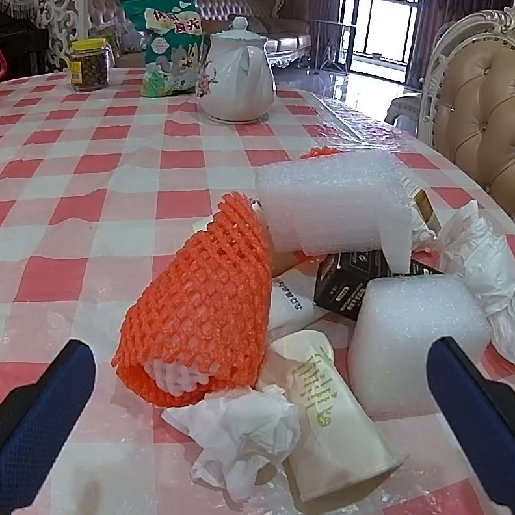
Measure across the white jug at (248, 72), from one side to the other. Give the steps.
True size ≈ 11.3 cm
Edges: (205, 61), (274, 80)
Apparent size = √((274 − 205)² + (80 − 61)²) = 72 px
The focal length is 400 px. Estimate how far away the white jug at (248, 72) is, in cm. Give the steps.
Distance from the camera = focal length × true size ÷ apparent size = 400 × 11.3 ÷ 72 = 62.8 cm
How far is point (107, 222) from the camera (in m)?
0.37
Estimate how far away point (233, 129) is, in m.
0.62
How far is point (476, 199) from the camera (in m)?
0.48
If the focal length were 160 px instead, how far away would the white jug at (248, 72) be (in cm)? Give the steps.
Distance from the camera = focal length × true size ÷ apparent size = 160 × 11.3 ÷ 72 = 25.1 cm
